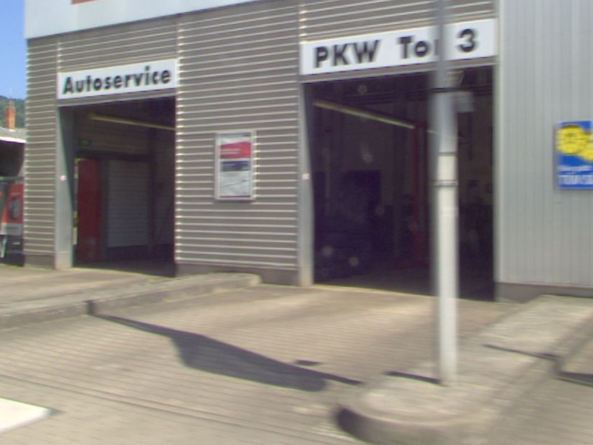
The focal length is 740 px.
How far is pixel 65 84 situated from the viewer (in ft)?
45.7

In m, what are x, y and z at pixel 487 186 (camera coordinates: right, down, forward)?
(4.90, -0.90, 18.90)

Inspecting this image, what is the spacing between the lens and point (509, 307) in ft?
30.5

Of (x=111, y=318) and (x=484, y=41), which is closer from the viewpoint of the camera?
(x=111, y=318)

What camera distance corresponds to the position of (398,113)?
17064mm

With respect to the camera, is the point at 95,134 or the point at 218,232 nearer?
the point at 218,232

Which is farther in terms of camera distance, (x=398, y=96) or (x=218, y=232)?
(x=398, y=96)

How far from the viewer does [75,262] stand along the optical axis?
1571cm

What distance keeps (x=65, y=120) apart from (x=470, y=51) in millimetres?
8098

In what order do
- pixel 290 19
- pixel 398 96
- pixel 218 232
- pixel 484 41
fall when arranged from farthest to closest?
pixel 398 96 → pixel 218 232 → pixel 290 19 → pixel 484 41

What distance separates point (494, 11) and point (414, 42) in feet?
3.73

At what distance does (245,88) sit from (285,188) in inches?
67.3

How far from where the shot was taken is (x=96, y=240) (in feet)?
52.4

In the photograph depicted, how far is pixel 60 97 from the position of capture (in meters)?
13.9

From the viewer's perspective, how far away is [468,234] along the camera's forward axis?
19290 millimetres

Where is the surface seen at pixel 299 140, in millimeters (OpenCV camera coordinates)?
(43, -1194, 11110)

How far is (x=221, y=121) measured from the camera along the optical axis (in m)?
11.9

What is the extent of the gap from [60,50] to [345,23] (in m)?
6.11

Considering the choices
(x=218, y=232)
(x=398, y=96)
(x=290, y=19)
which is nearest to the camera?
(x=290, y=19)

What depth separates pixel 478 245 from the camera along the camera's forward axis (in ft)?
62.8

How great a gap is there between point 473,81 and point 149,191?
8.47 metres

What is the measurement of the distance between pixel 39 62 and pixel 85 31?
1.35m

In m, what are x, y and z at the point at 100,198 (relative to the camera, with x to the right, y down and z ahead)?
(-4.21, -0.50, 15.94)
